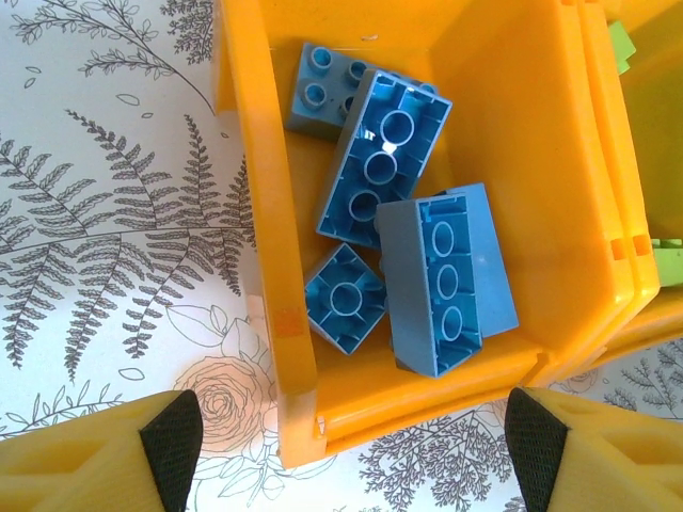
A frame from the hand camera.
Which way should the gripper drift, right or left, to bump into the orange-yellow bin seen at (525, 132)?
Right
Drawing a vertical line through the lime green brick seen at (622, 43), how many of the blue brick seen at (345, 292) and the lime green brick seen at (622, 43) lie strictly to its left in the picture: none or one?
One
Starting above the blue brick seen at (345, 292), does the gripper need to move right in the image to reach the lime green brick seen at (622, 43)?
Yes
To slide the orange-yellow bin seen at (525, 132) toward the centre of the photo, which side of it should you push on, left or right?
Right
